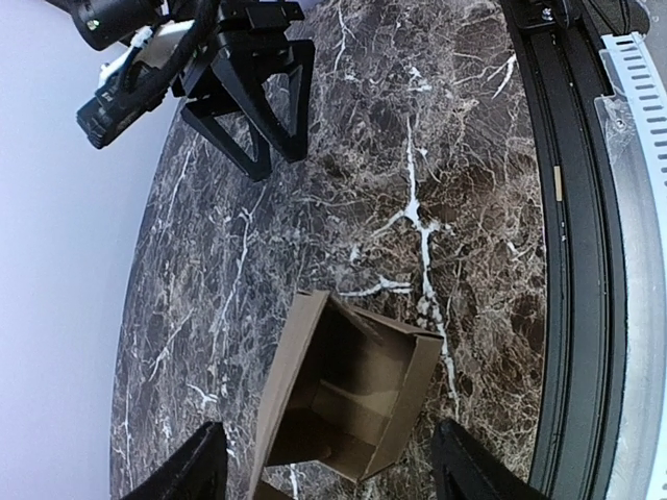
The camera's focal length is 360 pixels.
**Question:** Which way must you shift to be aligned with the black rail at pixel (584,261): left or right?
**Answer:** Right.

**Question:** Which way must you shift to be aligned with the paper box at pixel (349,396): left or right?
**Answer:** Right.

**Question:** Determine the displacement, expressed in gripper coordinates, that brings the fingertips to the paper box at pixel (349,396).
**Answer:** 1.8 centimetres to the right; 14.4 centimetres down; 15.2 centimetres forward.

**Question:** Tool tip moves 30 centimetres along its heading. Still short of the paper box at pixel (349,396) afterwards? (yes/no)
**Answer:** No.

